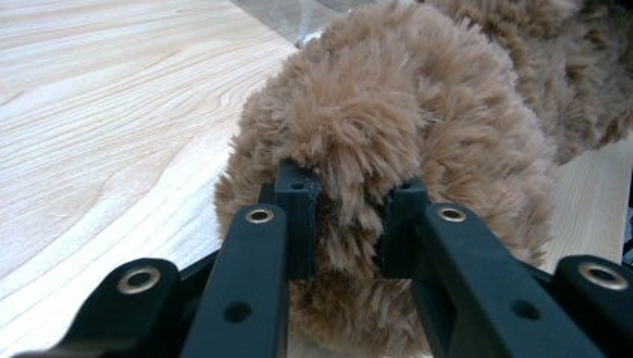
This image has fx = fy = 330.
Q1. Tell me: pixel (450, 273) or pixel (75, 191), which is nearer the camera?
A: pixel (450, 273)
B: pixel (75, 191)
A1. A

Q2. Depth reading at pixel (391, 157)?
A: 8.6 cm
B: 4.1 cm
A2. A

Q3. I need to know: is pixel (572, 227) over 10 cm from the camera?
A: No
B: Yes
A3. B

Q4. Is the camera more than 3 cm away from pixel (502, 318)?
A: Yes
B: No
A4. A

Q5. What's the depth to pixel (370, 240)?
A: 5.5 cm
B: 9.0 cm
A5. B

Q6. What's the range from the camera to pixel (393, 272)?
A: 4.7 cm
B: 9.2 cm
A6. B

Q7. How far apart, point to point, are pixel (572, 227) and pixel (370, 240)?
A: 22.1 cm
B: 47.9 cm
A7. A

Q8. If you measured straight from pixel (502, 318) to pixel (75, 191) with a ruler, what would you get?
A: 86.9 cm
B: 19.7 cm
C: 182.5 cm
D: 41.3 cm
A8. B

